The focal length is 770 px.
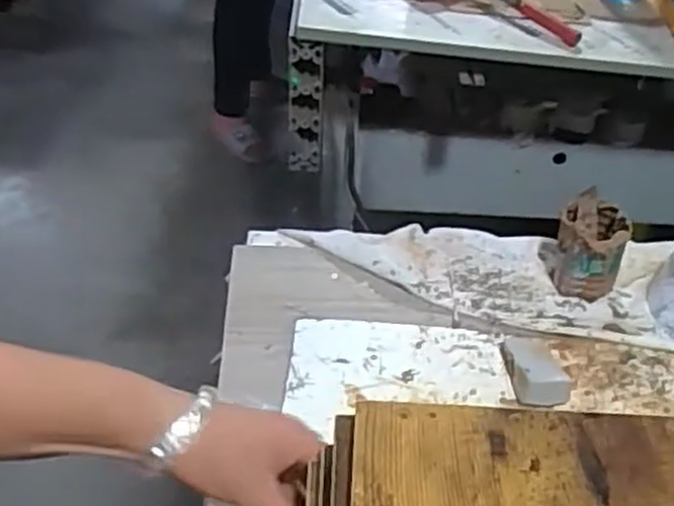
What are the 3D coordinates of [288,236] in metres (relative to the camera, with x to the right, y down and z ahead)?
(-0.041, -0.015, 0.765)

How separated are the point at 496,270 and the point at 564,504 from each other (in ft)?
1.188

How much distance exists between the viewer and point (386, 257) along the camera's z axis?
2.337 feet

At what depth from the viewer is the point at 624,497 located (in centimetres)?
38.5

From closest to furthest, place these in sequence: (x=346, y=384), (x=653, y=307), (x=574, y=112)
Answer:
1. (x=346, y=384)
2. (x=653, y=307)
3. (x=574, y=112)

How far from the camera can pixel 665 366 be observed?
2.062 feet

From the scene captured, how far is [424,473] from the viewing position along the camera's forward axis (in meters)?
0.395

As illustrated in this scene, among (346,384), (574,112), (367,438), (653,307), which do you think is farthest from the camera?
(574,112)

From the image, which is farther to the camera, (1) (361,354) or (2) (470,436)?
(1) (361,354)

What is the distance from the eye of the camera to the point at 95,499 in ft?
5.194

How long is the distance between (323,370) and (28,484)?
1.194 m

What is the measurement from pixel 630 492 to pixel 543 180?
4.723ft

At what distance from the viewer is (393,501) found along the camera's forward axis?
1.248ft

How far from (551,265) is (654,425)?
13.21 inches

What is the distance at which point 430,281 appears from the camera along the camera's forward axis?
2.297 feet

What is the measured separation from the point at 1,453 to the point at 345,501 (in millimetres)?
172

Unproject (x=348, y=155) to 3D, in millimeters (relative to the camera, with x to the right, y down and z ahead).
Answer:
(32, -182, 1475)

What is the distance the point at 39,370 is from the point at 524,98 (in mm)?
1395

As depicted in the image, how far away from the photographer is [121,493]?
1.584 metres

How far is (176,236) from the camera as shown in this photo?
2.369 m

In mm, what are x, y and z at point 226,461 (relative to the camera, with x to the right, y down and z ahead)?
(-59, 118, 440)

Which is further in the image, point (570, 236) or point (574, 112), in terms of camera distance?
point (574, 112)
